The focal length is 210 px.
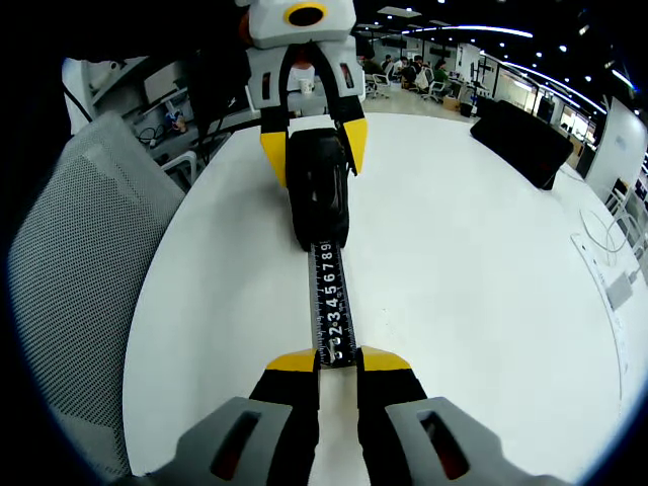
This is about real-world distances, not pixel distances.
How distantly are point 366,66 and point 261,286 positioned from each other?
4.77 metres

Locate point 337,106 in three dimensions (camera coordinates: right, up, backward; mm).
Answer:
(4, 112, -144)

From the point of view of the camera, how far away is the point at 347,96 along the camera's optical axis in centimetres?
14.1

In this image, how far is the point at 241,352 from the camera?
0.416ft

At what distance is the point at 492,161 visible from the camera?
0.968 ft

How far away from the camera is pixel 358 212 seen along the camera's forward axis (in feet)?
0.69

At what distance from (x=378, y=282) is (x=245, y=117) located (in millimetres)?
1004

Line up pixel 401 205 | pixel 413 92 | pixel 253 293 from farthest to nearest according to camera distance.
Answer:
pixel 413 92 > pixel 401 205 > pixel 253 293

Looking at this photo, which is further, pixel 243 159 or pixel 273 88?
pixel 243 159

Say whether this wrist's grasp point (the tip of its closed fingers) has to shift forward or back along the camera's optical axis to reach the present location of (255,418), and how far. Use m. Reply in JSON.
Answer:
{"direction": "back", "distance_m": 0.078}

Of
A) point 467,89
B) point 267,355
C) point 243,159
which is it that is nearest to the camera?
point 267,355

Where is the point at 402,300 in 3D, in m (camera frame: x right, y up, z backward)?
(0.051, -0.037, -0.148)

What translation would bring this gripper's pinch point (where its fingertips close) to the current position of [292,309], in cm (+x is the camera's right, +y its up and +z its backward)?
(-3.3, 1.8, -2.3)

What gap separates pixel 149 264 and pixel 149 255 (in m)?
0.01

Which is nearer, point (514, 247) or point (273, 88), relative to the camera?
point (273, 88)

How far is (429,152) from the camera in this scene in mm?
297

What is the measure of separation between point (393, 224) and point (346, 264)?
0.209 ft

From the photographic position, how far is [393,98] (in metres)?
3.48

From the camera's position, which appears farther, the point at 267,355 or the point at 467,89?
the point at 467,89

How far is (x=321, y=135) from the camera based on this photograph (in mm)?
139

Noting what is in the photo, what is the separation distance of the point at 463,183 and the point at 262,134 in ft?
0.81

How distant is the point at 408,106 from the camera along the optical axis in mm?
3067

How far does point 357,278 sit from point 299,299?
0.05 metres

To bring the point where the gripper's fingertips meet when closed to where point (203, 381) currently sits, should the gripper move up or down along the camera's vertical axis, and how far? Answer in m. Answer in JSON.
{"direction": "down", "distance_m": 0.033}

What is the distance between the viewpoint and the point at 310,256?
0.578 feet

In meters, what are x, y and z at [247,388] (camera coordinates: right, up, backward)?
(-0.055, -0.091, -0.111)

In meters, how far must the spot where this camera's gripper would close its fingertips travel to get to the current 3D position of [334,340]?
0.006
